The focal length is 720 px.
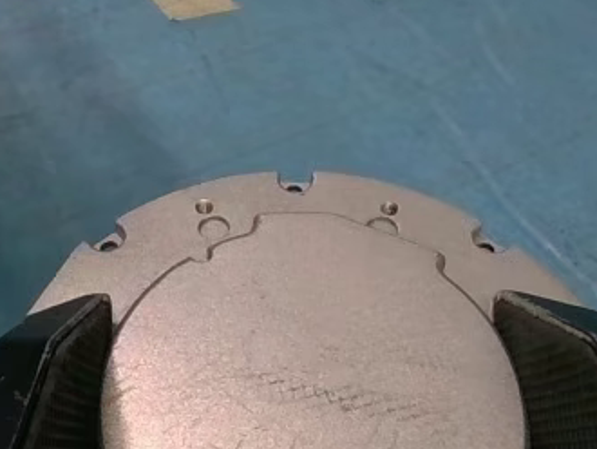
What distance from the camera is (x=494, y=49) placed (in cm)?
23.6

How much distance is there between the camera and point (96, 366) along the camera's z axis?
8.9 cm

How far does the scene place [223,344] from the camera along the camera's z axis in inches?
3.69

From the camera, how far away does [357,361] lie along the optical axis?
0.093 m

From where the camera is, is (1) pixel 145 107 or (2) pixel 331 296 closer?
(2) pixel 331 296

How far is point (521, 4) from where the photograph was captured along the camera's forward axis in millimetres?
257

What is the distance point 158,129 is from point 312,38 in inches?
2.59

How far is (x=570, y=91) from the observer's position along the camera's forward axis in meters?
0.222

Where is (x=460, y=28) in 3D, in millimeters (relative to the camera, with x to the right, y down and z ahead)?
(52, -64, 243)

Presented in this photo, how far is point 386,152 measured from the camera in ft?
0.638

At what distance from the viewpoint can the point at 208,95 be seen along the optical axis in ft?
0.674

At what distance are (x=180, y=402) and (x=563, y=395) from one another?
45 mm

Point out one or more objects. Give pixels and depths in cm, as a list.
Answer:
- small tan scrap (189, 0): 24.1 cm

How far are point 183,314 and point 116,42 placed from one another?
0.480 feet

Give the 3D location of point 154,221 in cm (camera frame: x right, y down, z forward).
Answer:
(-2.3, 0.0, 11.4)

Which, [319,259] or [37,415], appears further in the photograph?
[319,259]

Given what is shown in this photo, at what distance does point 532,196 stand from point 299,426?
0.398ft

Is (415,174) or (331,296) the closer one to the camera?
(331,296)
